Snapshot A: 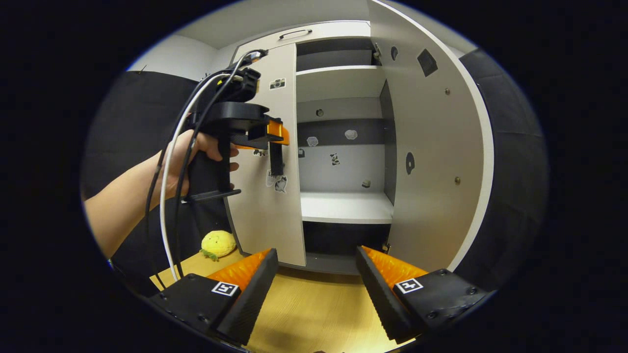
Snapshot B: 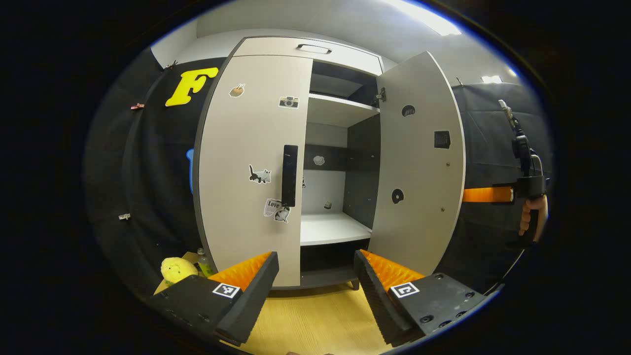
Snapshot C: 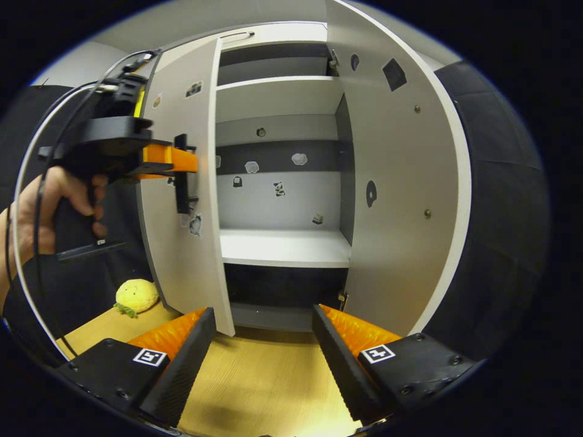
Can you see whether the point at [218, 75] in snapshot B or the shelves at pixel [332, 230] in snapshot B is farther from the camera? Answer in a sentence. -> The shelves at pixel [332, 230] in snapshot B lies farther out.
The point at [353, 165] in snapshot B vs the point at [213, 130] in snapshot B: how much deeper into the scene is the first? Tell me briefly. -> Approximately 34.1 cm.
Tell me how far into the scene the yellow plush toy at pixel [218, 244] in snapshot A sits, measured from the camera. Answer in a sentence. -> The camera is 48.0 cm from the yellow plush toy at pixel [218, 244] in snapshot A.
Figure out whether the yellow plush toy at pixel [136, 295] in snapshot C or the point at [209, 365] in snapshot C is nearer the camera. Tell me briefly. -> Looks like the point at [209, 365] in snapshot C.
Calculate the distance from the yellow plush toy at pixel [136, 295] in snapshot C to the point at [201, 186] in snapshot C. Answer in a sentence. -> The distance is about 51.1 cm.
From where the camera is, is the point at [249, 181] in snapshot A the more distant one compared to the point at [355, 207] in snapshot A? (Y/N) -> N
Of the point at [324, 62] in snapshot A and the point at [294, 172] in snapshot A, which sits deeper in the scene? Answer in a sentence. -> The point at [324, 62] in snapshot A sits farther back.
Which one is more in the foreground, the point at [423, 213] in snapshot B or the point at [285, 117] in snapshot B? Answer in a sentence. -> The point at [423, 213] in snapshot B is closest.
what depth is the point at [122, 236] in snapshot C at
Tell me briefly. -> Close to 60.9 cm.
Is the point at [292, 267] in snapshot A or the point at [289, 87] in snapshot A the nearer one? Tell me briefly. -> The point at [289, 87] in snapshot A.
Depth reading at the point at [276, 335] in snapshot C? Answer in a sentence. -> It's about 46.5 cm away.
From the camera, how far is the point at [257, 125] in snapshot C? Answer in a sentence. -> The point at [257, 125] in snapshot C sits about 56.0 cm away.
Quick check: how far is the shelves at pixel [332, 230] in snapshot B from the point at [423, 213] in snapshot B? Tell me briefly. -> Around 31.7 cm, point to point.
